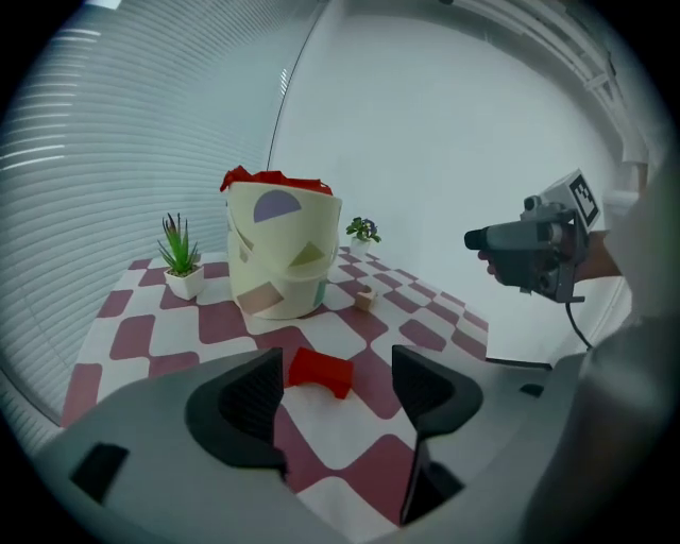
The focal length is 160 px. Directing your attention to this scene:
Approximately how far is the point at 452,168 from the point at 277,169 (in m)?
0.92

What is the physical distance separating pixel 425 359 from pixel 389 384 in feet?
0.46

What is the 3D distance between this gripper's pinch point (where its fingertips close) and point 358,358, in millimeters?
107

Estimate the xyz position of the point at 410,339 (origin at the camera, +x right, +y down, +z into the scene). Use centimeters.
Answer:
(11.8, 11.4, 25.0)

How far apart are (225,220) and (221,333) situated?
578mm

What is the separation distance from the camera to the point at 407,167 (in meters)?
0.73

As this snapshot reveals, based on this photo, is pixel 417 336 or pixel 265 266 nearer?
pixel 265 266

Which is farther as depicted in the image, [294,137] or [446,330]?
[294,137]

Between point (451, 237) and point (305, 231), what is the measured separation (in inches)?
34.35

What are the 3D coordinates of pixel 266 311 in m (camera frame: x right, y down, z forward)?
(-0.111, 0.058, 0.219)

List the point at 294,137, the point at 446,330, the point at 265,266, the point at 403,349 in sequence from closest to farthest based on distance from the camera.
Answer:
1. the point at 403,349
2. the point at 265,266
3. the point at 446,330
4. the point at 294,137

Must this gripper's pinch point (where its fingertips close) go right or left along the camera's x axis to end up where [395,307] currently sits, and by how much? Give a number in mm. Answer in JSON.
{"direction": "right", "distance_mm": 111}

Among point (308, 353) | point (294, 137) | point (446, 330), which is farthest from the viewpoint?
point (294, 137)

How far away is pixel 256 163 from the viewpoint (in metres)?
0.60

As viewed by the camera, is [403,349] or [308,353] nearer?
[403,349]

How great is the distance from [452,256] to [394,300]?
26.24 inches

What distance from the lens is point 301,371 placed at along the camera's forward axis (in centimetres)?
13.8

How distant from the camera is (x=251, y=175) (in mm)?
241

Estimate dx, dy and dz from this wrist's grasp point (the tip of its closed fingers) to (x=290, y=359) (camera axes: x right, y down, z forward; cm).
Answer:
(-6.9, 5.1, 6.4)

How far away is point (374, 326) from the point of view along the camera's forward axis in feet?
0.87

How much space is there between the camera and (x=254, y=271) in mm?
193

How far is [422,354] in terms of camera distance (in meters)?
0.07

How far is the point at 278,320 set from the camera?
0.754ft

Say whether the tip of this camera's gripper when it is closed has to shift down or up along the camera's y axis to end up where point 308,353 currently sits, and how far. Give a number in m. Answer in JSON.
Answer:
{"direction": "down", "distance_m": 0.032}

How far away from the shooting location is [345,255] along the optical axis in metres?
0.61

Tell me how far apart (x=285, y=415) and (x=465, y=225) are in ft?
3.34

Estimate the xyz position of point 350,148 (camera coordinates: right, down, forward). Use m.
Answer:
(0.049, -0.725, 0.792)
